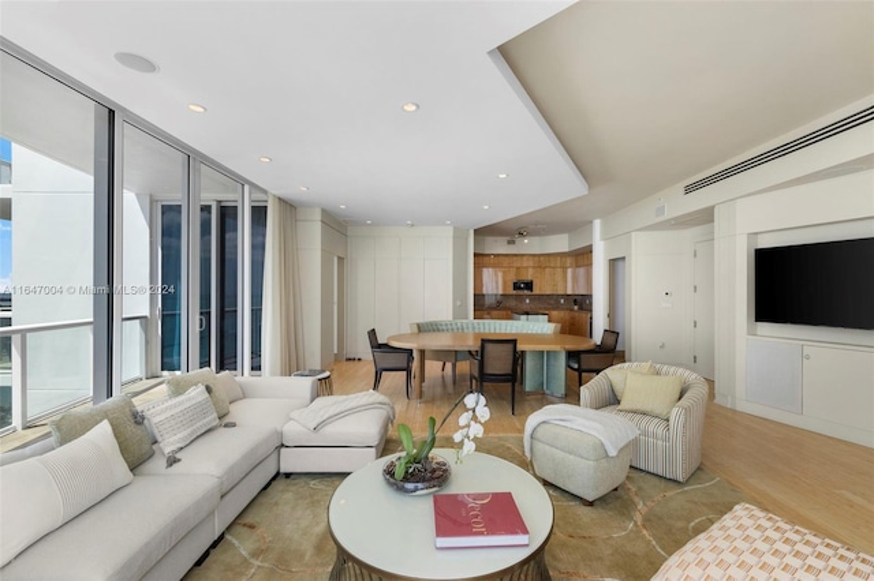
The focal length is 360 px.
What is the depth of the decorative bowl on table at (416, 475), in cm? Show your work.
Edge pixels: (383, 475), (451, 471)
Physical span ≈ 34.5 cm
Span in pixels = √((451 - 383)² + (475 - 471)²) = 68 px
Distance = focal length · physical span / span in pixels = 360 · 34.5 / 68 = 182.6 cm
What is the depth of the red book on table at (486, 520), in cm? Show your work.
Edge pixels: (433, 521), (523, 518)
Physical span ≈ 37.4 cm
Span in pixels = √((523 - 433)² + (521 - 518)²) = 90 px
Distance = focal length · physical span / span in pixels = 360 · 37.4 / 90 = 149.6 cm
